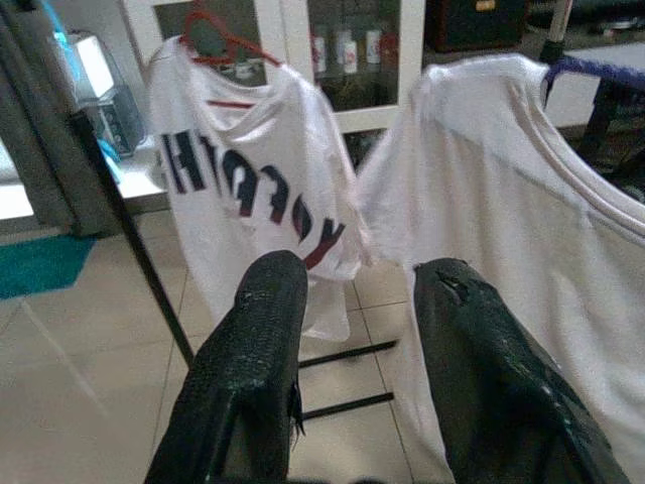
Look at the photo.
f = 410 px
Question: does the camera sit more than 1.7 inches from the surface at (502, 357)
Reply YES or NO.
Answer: YES

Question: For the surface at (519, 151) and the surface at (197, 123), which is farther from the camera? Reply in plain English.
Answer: That's the surface at (197, 123).

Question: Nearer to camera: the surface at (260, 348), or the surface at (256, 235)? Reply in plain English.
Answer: The nearer one is the surface at (260, 348).

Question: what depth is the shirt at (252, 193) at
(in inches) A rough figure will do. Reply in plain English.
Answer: The depth is 23 inches.

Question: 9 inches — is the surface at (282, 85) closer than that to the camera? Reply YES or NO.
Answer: NO

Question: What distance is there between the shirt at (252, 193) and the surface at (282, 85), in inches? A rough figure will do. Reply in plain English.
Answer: approx 7 inches

